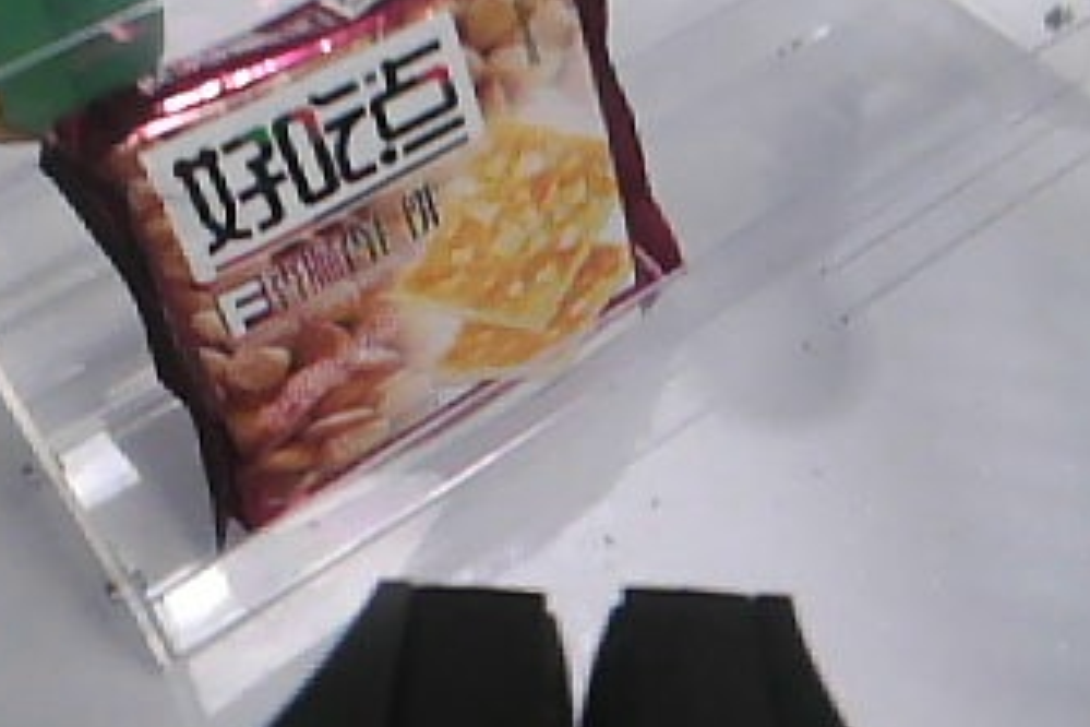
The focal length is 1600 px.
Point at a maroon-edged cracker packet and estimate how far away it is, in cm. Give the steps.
Pixel: (368, 214)
Endpoints: (146, 329), (621, 94)
Size in the image = sqrt((621 - 146)^2 + (329 - 94)^2) = 530 px
Actual size ≈ 13.5 cm
Distance = focal length * actual size / size in the image = 1600 * 13.5 / 530 = 40.8 cm
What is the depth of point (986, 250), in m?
0.486
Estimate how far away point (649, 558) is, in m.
0.420
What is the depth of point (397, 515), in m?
0.426
